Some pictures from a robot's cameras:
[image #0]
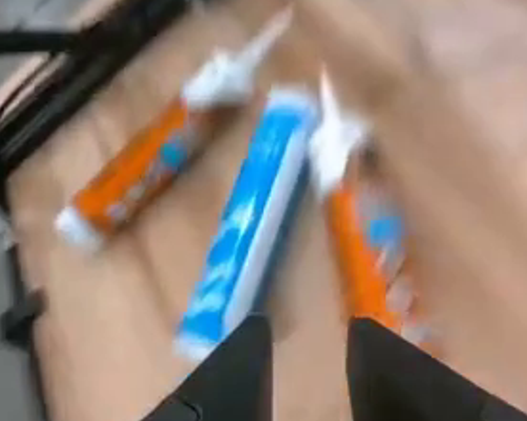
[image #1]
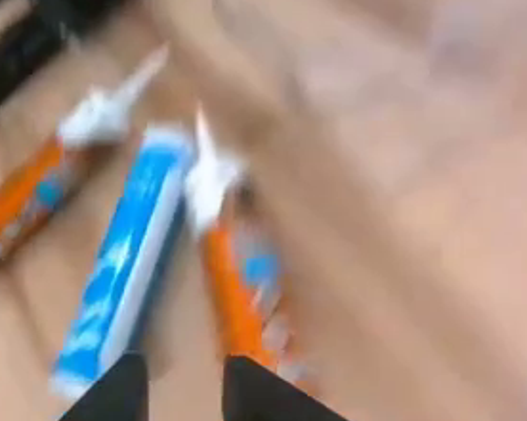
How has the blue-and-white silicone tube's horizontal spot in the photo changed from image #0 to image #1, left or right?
Left
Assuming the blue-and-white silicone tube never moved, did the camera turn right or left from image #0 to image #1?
Right
